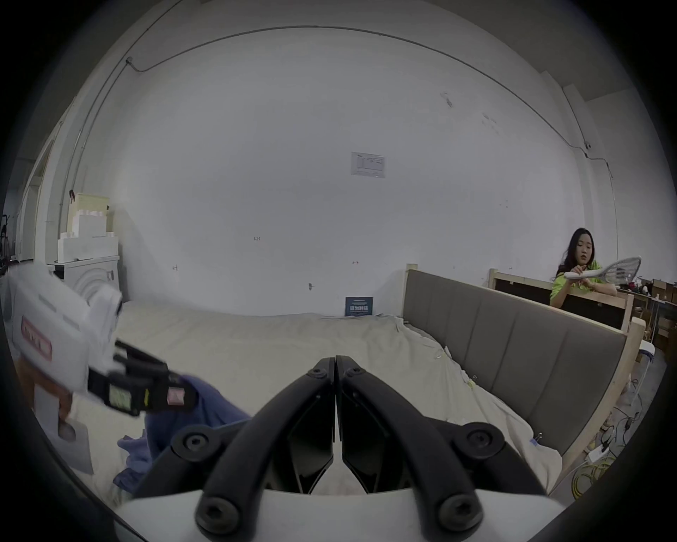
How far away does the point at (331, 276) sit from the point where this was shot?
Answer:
approximately 1.23 m
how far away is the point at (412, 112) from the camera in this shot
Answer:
approximately 1.15 m
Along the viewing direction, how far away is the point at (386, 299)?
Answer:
approximately 1.29 m
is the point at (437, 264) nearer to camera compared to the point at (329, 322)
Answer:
nope
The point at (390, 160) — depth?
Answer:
approximately 1.18 m
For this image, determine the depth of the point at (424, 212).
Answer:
approximately 1.25 m
